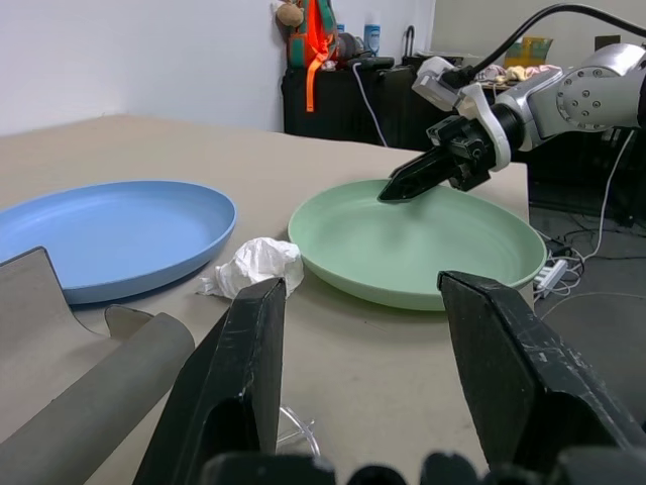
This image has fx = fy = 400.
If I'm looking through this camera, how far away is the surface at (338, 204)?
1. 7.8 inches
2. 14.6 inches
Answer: 2
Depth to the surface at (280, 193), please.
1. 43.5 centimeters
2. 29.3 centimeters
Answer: 1
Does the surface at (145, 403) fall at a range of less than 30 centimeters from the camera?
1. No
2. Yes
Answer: 2
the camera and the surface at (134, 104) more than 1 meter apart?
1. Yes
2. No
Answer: 2
